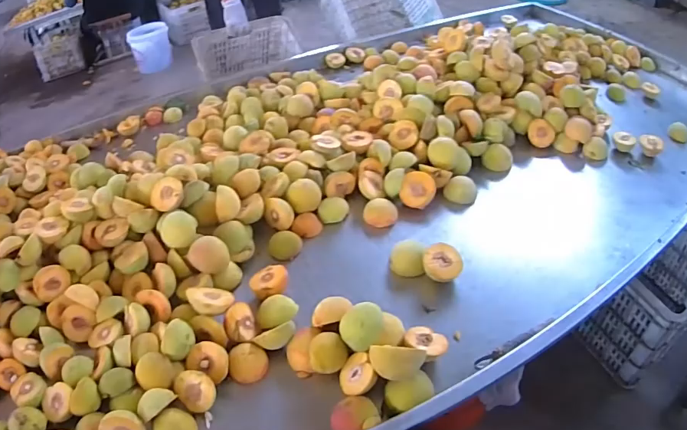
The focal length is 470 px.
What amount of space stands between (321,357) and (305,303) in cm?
12.4

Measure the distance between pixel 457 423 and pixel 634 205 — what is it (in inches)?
21.95

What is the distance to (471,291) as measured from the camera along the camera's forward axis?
28.52 inches

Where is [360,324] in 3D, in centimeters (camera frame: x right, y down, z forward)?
(2.5, 14.0, 59.7)

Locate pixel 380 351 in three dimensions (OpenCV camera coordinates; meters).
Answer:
(0.050, 0.169, 0.570)

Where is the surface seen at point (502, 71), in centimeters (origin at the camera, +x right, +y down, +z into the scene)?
(39.5, -32.8, 105.1)

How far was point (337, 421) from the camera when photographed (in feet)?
1.843

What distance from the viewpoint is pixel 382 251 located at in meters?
0.805

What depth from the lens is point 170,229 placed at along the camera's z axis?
0.756m

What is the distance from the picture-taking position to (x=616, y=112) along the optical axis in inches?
41.58

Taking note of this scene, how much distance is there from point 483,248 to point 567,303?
7.27 inches

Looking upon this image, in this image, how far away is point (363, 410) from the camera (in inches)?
21.89

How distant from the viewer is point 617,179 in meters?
0.907

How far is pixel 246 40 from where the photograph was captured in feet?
5.311

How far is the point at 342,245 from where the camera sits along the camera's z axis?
0.826 m
